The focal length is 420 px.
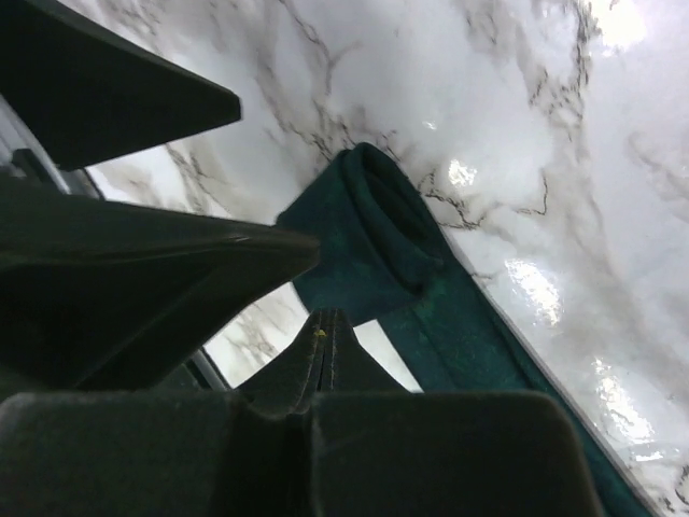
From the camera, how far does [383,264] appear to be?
168mm

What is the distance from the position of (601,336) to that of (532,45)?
11.5 centimetres

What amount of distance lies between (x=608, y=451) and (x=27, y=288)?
0.22 metres

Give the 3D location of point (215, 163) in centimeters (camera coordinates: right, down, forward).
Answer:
(-7.6, -5.6, 24.4)

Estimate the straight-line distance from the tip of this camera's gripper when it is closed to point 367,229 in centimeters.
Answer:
4.2

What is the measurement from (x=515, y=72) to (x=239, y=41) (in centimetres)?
13.3

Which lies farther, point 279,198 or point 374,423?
point 279,198

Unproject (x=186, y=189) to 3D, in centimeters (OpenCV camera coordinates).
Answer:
(-10.1, -4.5, 26.4)

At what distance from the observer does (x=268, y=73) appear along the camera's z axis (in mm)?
205

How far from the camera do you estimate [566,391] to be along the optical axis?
185 mm

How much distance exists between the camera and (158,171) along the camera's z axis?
0.27 metres

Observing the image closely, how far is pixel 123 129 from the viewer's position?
0.17 m

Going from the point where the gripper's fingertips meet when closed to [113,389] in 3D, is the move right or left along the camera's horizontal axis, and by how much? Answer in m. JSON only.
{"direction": "left", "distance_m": 0.058}

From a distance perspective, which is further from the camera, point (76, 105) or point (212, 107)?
point (212, 107)

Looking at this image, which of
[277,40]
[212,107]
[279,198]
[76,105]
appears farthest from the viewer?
[279,198]

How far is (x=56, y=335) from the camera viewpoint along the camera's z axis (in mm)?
100

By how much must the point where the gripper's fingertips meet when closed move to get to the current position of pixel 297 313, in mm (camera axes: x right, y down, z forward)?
(-24, 12, 104)

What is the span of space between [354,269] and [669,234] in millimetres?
114

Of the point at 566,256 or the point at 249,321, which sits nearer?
the point at 566,256

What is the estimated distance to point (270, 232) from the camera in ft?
0.40

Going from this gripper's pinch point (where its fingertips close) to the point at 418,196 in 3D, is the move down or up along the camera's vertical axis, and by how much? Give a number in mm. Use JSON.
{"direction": "up", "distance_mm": 48}

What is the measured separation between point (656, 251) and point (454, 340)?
0.09 metres

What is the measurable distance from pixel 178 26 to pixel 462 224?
0.18 meters

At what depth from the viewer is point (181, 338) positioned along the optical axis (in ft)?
0.41

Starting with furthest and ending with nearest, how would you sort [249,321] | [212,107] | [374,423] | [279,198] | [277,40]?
[249,321] > [279,198] > [277,40] > [212,107] > [374,423]

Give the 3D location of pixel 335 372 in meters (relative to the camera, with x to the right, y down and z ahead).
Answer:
(-0.003, 0.023, 0.088)

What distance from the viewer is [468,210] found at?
17.9 cm
